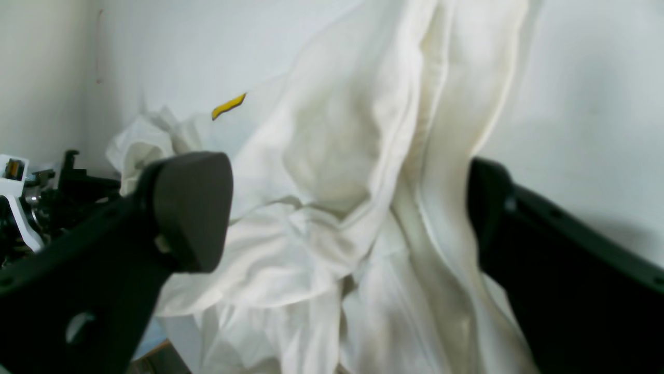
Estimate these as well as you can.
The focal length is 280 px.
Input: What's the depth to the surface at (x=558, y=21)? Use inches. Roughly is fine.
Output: 4 in
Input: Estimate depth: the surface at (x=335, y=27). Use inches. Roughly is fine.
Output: 6 in
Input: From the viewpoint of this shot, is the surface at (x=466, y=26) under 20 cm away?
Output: yes
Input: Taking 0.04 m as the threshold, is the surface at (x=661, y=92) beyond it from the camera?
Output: yes
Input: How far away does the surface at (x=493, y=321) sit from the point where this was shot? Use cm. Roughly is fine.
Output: 12 cm
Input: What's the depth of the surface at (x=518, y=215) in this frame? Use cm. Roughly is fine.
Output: 6 cm
